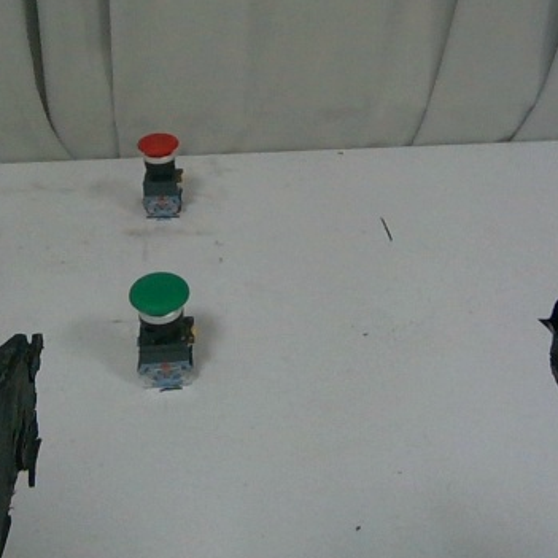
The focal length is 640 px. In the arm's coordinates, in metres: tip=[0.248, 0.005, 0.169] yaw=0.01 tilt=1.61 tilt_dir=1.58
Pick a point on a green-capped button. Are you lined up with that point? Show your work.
Green-capped button: pixel (159, 294)
Spot straight below the gripper: below the picture
Offset right in the picture ≈ -0.053 m
Offset up in the picture ≈ 0.252 m
Picture right, in the arm's axes = (cos(yaw), sin(yaw)) = (cos(0.01), sin(0.01)) = (1.000, 0.010)
Picture up, in the arm's axes = (-sin(yaw), cos(yaw)) = (-0.010, 1.000)
Move = offset right × picture right + offset up × picture up = -0.053 × (1.000, 0.010) + 0.252 × (-0.010, 1.000) = (-0.056, 0.251) m
New position = tip + move = (0.248, 0.005) + (-0.056, 0.251) = (0.192, 0.256) m
Distance to move = √((-0.056)² + 0.251²) = 0.257 m
Lined up (within 0.02 m)? 0.257 ≥ 0.02, so no
